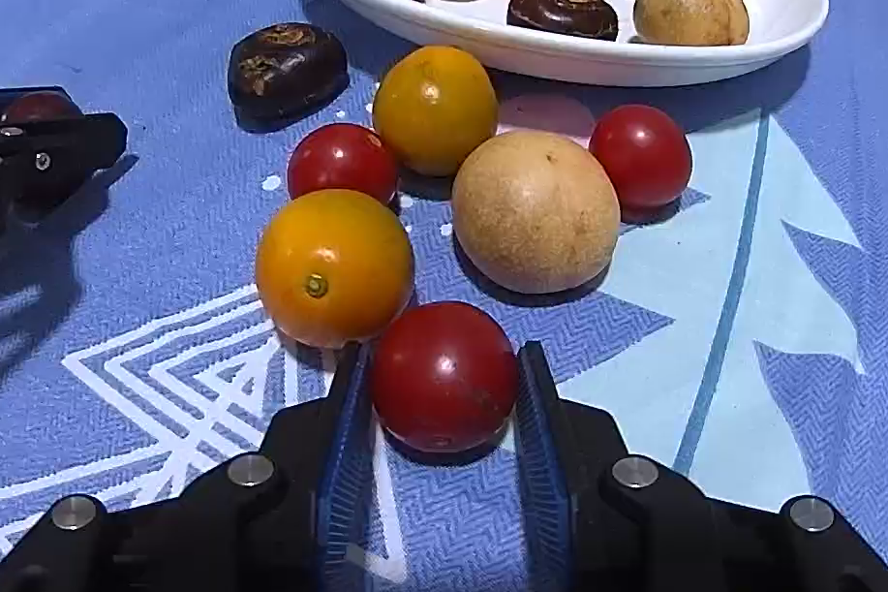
Question: Between the red tomato seen at (444,367) and the tan fruit seen at (535,209), how far is it? Roughly is fine. Reply in plain English.
Answer: The distance separating the tan fruit seen at (535,209) and the red tomato seen at (444,367) is roughly 5 cm.

Question: How far should the jaws open to grab the tan fruit seen at (535,209)? Roughly is fine. Reply in plain English.
Answer: The real width of the tan fruit seen at (535,209) is roughly 4 cm.

Question: When you look at this picture and think about how far things are from the camera, which would you say is nearer, the red tomato seen at (444,367) or the tan fruit seen at (535,209)? Reply in plain English.
Answer: Comparing how far the red tomato seen at (444,367) and the tan fruit seen at (535,209) are from the camera, the nearer is the red tomato.

